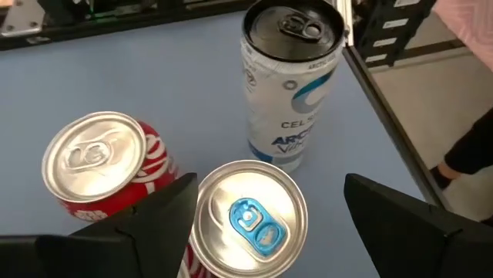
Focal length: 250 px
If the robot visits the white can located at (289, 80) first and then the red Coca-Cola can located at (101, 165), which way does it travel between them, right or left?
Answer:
left
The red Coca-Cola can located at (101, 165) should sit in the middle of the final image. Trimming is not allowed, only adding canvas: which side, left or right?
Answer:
left
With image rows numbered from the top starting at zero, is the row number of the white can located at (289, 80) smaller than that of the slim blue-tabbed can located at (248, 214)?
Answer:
yes
